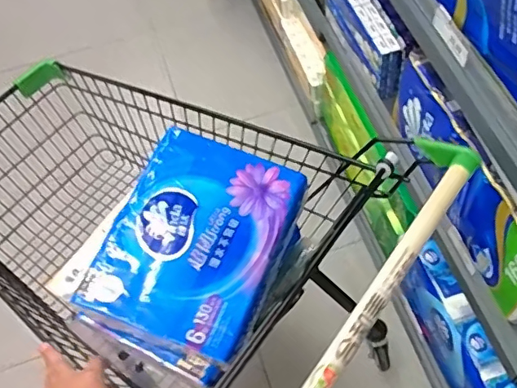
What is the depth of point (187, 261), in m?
0.648
